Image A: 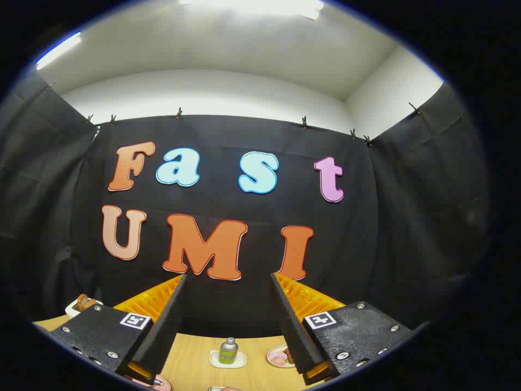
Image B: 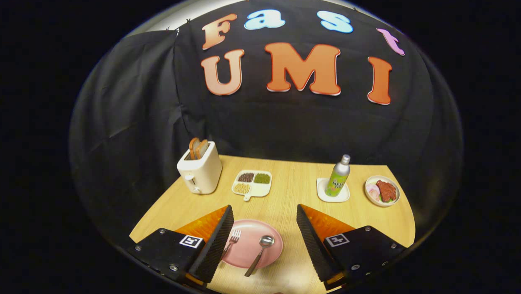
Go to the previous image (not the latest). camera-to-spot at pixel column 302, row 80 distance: 169.1 cm.
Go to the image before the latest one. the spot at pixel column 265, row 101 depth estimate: 148.2 cm.
